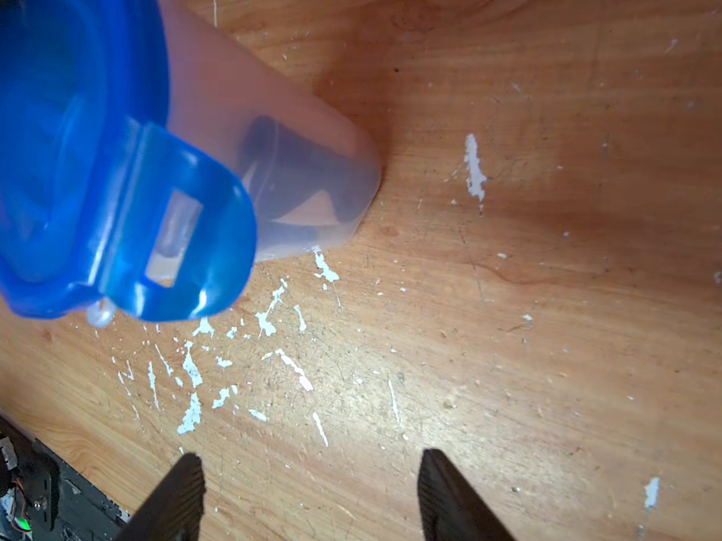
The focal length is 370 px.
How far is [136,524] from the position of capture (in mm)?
67

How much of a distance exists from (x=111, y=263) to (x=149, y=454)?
11.54 inches

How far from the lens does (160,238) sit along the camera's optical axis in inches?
2.58

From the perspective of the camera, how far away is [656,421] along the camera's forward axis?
161mm

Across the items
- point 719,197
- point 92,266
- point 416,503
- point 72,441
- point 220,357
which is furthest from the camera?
point 72,441

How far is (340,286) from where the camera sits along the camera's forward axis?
0.21 meters

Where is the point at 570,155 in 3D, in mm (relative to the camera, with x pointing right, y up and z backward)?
(84, 44, -163)

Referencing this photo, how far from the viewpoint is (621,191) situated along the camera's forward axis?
15.8cm

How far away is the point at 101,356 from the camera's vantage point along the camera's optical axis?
0.31m

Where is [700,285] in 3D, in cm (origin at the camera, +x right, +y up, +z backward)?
(12.2, -0.5, -15.3)

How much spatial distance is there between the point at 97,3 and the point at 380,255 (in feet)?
0.50

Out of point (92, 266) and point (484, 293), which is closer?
point (92, 266)

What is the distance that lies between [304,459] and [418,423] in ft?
0.26

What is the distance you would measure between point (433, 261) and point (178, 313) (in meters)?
0.14

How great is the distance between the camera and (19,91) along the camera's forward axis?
0.243 feet

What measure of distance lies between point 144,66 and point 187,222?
0.091 feet

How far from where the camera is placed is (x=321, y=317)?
0.21 m

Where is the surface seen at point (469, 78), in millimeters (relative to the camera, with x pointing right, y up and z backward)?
(48, 82, -175)

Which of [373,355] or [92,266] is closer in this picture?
[92,266]

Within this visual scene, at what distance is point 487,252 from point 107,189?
0.508 ft

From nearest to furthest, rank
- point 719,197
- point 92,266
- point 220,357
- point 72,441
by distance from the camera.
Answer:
point 92,266 → point 719,197 → point 220,357 → point 72,441

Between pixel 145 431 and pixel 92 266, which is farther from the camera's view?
pixel 145 431

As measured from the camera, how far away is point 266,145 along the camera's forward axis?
0.11 m
